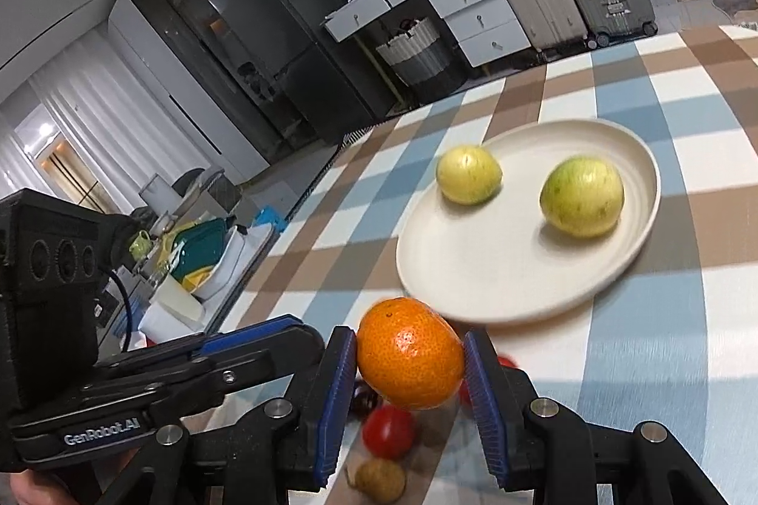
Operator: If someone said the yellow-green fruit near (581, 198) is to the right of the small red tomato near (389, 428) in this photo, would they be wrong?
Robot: no
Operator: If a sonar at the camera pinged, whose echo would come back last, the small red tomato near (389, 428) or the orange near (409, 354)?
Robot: the small red tomato
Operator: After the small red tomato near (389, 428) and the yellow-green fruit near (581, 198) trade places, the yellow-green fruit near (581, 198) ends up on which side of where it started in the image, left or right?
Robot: left
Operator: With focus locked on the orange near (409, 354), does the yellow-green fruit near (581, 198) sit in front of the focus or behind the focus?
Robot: behind the focus
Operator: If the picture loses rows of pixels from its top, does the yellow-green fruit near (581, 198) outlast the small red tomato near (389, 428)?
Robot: no
